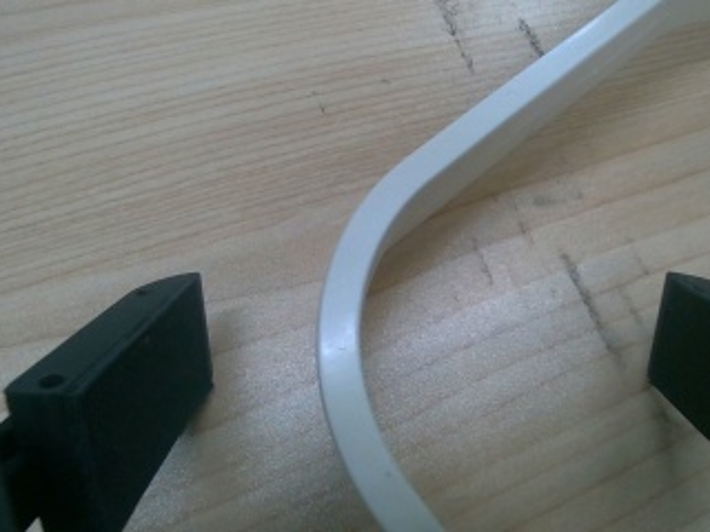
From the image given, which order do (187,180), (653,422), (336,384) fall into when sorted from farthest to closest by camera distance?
1. (187,180)
2. (653,422)
3. (336,384)

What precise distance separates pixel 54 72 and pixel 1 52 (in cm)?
1.7

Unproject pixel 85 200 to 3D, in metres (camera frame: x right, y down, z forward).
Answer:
(-0.064, -0.016, 0.117)

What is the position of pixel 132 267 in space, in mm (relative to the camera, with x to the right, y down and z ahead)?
(-50, 0, 110)

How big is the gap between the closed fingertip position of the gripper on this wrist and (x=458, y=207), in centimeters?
2.3

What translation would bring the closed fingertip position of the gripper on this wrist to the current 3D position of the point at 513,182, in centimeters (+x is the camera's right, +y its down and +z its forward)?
(2.3, -2.8, 0.4)

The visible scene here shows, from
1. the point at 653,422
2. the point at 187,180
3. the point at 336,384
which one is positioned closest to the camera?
the point at 336,384

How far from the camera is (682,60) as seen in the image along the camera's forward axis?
0.131 m

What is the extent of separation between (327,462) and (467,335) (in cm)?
3.8

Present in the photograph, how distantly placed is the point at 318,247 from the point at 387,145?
0.033m

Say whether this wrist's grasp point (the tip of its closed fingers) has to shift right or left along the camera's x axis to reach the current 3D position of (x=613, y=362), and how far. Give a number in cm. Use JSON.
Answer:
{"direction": "right", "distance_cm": 3.9}

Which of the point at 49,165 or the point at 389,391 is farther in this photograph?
the point at 49,165

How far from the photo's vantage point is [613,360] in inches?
3.93

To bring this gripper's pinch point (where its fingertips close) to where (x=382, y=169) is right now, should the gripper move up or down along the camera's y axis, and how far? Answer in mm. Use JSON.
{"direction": "up", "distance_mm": 31}

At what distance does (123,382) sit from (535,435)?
75mm

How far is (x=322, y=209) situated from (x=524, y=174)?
5.1 centimetres

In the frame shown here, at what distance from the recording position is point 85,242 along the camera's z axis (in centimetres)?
11.3

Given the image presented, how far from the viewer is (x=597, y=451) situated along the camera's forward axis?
0.093 meters

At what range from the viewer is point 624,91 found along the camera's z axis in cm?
12.7

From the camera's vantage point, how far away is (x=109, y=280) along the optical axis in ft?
0.358

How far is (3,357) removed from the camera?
0.337 ft

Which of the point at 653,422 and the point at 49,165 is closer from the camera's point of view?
the point at 653,422

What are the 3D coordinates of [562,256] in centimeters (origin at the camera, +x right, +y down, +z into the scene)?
(4.8, -0.2, 10.9)

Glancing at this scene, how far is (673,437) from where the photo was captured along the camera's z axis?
0.307 ft

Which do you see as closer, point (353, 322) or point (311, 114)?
point (353, 322)

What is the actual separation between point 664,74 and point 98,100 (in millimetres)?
154

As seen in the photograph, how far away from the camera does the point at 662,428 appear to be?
0.094 m
